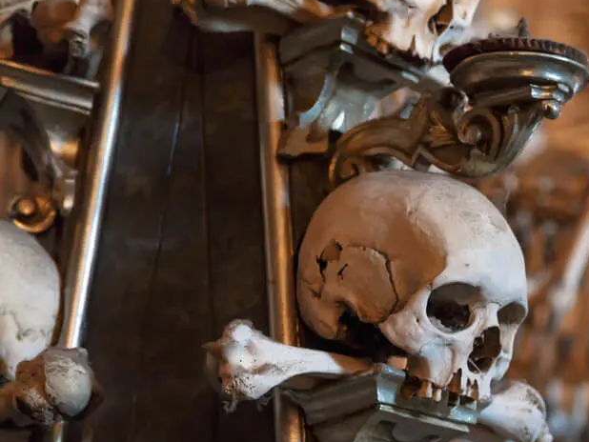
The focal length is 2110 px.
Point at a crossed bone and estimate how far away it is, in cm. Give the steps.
Location: (312, 369)
Opposite edges: (206, 349), (552, 437)
Span in the image = √((552 - 206)² + (437 - 349)²) = 357 px
Physical span ≈ 25.1 cm
Distance = focal length × physical span / span in the image = 2110 × 25.1 / 357 = 148.4 cm
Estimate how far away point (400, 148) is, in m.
1.543
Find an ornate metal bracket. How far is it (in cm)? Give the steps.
Location: (471, 110)
Opposite edges: (330, 177), (587, 57)
Span in the image = √((587 - 330)² + (177 - 57)²) = 284 px
Physical span ≈ 20.0 cm
Distance = focal length × physical span / span in the image = 2110 × 20.0 / 284 = 148.6 cm
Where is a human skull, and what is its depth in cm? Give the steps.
Location: (416, 278)
Opposite edges: (318, 206), (511, 351)
Span in the image = √((511 - 318)² + (351 - 206)²) = 241 px
Physical span ≈ 17.1 cm
Distance = focal length × physical span / span in the image = 2110 × 17.1 / 241 = 149.7 cm
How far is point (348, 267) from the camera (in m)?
1.498
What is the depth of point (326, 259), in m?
1.513
